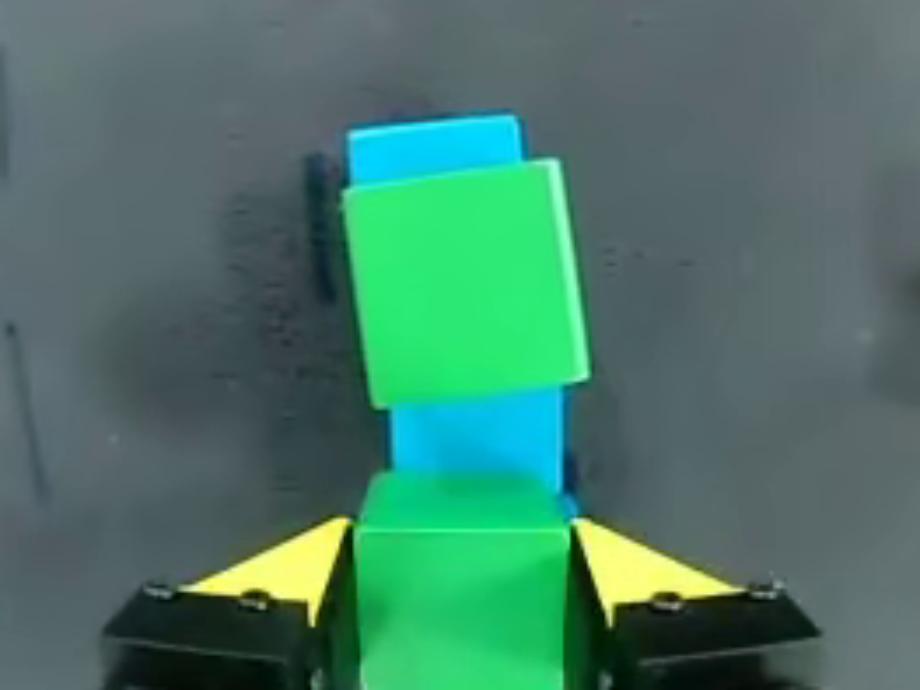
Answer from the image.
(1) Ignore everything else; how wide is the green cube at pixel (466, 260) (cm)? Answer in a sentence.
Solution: Side to side, the width of the green cube at pixel (466, 260) is about 2.9 centimetres.
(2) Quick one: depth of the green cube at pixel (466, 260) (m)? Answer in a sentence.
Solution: From where the picture was taken, the green cube at pixel (466, 260) is about 0.097 metres away.
